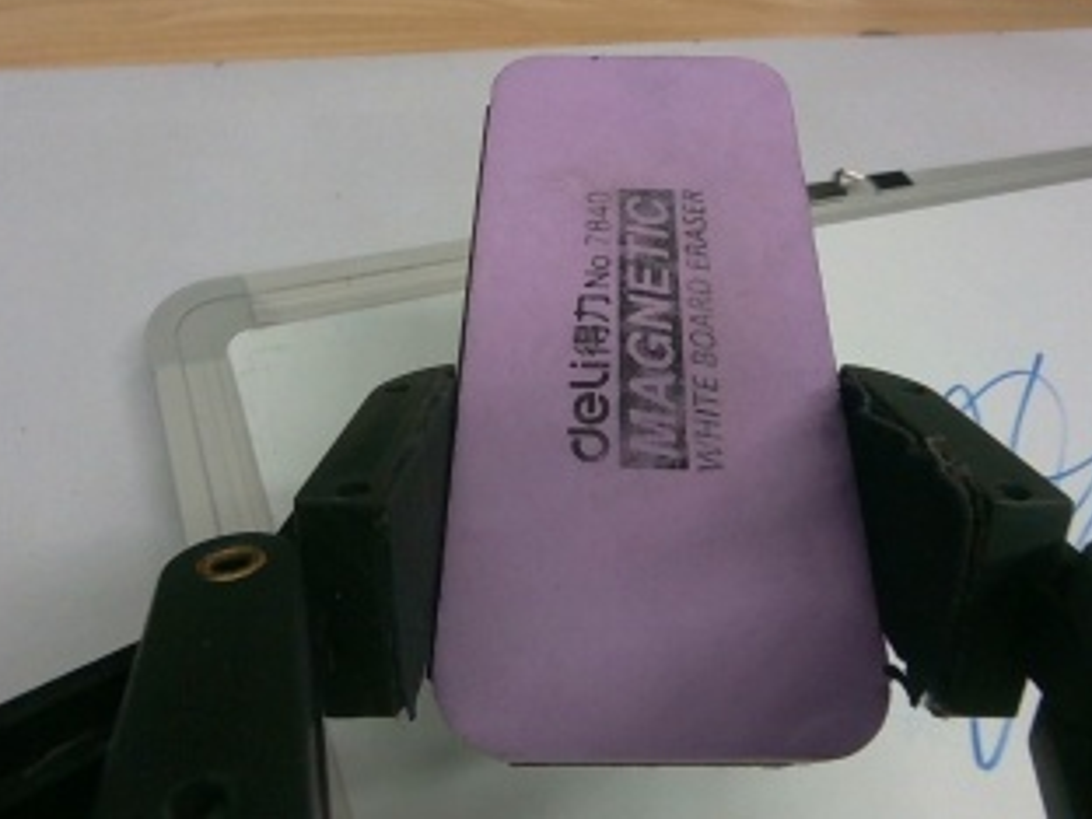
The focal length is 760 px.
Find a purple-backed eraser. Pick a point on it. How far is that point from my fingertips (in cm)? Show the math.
Where the fingertips would meet: pixel (638, 450), depth ≈ 11.4 cm
Purple-backed eraser: pixel (659, 635), depth ≈ 8.3 cm
Ahead = object depth − fingertip depth = 8.3 − 11.4 = -3.1 cm
Right of the fingertips ≈ 0.0 cm
Down from the fingertips ≈ 1.8 cm
Straight-line distance = √(ahead² + right² + down²) = √((-3.1)² + 0.0² + 1.8²) = 3.6 cm
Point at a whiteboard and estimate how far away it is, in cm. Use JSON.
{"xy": [1090, 302], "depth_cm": 27.0}
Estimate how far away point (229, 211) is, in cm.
22.5
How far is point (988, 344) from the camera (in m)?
0.245
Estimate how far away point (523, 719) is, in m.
0.081
